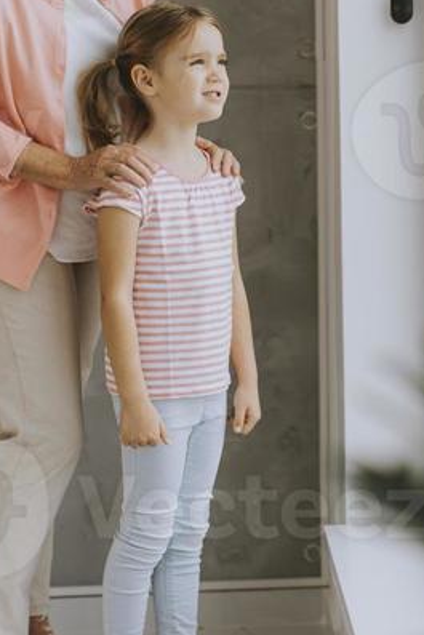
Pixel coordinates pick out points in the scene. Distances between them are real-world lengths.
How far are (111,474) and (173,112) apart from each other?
86 centimetres

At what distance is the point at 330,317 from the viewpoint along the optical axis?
8.86 ft

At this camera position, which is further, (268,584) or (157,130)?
(268,584)

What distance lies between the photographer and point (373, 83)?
240cm

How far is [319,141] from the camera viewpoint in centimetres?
283

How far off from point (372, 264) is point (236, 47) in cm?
65

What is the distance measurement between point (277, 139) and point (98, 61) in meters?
0.55

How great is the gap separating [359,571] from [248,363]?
48cm

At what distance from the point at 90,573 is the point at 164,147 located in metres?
0.96

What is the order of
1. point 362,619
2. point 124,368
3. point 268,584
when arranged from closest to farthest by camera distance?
1. point 362,619
2. point 124,368
3. point 268,584

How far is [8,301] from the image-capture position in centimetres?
249

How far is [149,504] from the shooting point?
2.40 meters

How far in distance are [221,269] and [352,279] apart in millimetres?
214

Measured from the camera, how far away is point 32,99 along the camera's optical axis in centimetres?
244

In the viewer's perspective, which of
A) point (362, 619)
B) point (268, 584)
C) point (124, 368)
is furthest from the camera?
point (268, 584)

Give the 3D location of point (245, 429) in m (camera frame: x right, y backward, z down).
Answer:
(0.06, -2.51, 0.18)

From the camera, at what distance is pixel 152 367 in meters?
2.39

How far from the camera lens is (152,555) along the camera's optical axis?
2.42 m

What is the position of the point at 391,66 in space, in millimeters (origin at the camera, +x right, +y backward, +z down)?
(288, -2396, -403)

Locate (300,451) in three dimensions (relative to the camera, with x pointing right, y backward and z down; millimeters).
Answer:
(172, -2976, 259)

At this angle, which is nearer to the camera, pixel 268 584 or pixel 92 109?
pixel 92 109

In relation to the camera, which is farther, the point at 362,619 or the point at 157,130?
the point at 157,130

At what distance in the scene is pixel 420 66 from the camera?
2.39m
